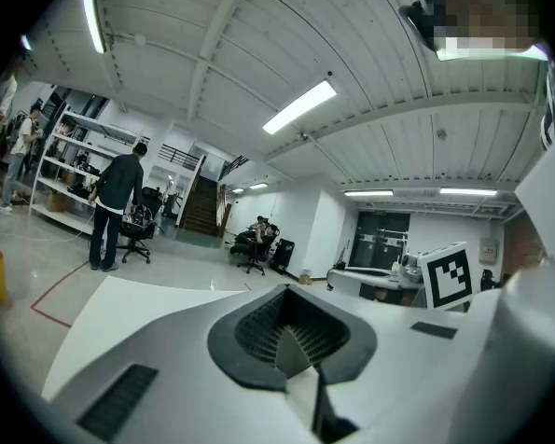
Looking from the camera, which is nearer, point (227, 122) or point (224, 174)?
point (227, 122)

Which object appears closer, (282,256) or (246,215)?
(282,256)

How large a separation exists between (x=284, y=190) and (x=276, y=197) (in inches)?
15.82

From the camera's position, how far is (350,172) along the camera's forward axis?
2.981 meters

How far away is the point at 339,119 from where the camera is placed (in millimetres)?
1702

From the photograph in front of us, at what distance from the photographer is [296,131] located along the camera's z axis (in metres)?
2.254

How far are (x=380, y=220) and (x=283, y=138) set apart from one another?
4.093 meters

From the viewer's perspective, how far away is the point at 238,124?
95.39 inches

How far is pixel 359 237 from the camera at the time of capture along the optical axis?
4580 mm

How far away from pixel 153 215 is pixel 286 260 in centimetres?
301.6

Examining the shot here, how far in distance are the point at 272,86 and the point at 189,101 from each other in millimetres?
1416

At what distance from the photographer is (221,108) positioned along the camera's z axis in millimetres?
2038

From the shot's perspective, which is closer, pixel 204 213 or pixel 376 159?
pixel 376 159

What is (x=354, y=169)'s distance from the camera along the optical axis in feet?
9.211

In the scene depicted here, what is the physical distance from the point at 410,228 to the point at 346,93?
4.305 metres

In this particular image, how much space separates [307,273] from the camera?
3.356 meters

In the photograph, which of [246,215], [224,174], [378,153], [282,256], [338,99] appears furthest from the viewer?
[246,215]

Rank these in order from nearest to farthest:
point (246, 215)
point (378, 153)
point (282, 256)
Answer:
1. point (378, 153)
2. point (282, 256)
3. point (246, 215)

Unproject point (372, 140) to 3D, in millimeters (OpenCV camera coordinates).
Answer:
(1561, -1346, 1830)

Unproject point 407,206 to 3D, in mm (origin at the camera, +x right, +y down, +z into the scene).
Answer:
(3911, -438, 3295)

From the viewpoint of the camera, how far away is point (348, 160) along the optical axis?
2614mm

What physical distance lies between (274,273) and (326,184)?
8.644 feet

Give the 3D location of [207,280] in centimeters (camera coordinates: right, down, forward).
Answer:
(-112.2, 93.7, 206.1)
